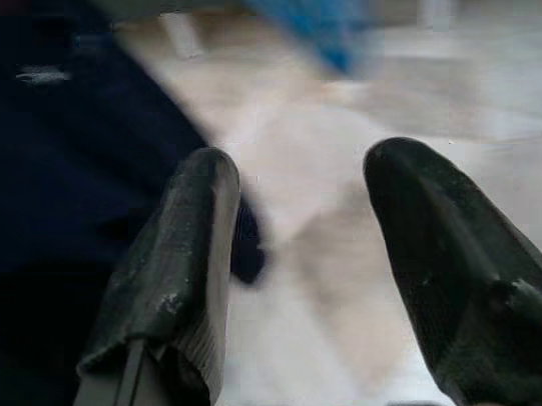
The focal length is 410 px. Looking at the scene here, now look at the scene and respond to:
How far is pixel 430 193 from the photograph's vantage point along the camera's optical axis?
0.07 m

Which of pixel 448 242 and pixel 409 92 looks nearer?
pixel 448 242

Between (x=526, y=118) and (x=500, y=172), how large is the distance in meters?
0.15

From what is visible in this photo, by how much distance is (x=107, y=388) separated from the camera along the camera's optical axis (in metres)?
0.06

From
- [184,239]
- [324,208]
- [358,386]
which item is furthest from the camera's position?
[324,208]

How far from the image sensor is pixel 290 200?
2.895 feet

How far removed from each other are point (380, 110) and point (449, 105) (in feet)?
0.49

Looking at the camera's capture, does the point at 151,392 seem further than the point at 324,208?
No

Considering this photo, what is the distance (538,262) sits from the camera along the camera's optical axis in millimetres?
64

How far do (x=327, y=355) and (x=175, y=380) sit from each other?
0.68 meters

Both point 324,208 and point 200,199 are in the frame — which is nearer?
point 200,199

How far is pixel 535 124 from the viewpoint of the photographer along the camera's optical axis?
845mm

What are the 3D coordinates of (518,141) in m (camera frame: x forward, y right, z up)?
(0.836, 0.506, 0.127)

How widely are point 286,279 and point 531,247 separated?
2.444 feet

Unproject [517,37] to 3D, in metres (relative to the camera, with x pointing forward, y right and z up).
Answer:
(0.967, 0.590, 0.398)

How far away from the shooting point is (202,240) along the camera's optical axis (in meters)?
0.06

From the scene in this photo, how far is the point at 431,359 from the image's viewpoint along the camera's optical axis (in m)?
0.08

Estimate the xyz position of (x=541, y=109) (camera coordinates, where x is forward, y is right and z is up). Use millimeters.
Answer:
(857, 568, 198)

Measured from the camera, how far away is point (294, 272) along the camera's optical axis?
801 mm

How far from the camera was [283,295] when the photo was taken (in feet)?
2.56

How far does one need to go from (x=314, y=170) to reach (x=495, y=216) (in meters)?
0.84

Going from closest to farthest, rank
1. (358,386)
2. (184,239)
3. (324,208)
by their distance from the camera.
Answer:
(184,239) < (358,386) < (324,208)
